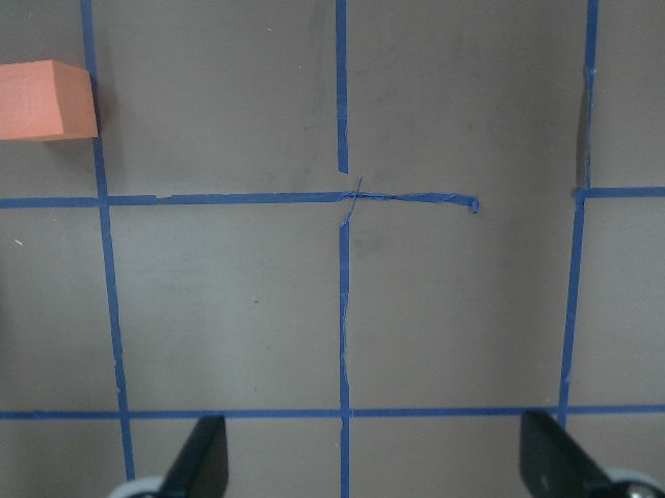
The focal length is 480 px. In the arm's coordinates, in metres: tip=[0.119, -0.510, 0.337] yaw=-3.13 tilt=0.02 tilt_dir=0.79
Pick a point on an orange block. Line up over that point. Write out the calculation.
Orange block: at (45, 93)
Spot straight below the gripper: (350, 263)
Error right in the image: about -0.264 m
Error up in the image: about 0.168 m
Image right, in the arm's axes = (cos(yaw), sin(yaw)) = (cos(-3.13), sin(-3.13)) = (-1.000, -0.012)
Image up, in the arm's axes = (-sin(yaw), cos(yaw)) = (0.012, -1.000)
Move = error right * image right + error up * image up = -0.264 * (-1.000, -0.012) + 0.168 * (0.012, -1.000) = (0.266, -0.165) m
Target = tip + move = (0.119, -0.510) + (0.266, -0.165) = (0.385, -0.675) m
Distance to move = sqrt(0.266^2 + (-0.165)^2) = 0.313 m
Lined up before the move (within 0.02 m)? 0.313 >= 0.02, so no
